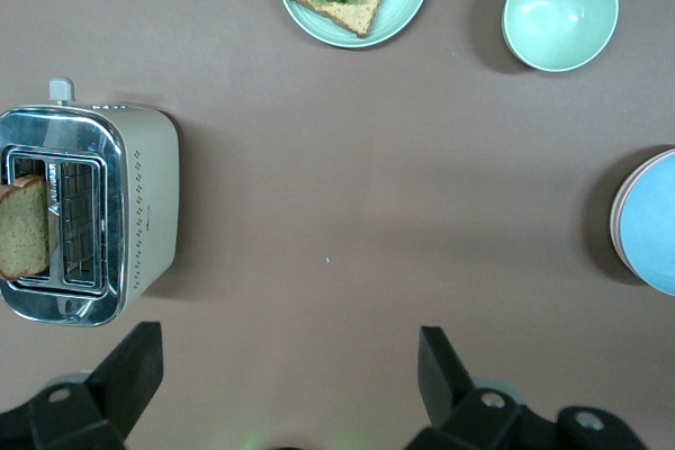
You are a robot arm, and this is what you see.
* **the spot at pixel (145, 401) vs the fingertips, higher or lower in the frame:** Lower.
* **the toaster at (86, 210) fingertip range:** 421 millimeters.
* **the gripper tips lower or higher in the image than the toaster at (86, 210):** Lower.
